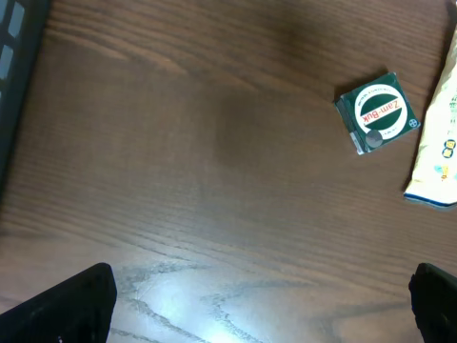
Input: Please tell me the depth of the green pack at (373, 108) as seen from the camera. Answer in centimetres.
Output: Close to 30.4cm.
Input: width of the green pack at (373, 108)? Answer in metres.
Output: Close to 0.066m.
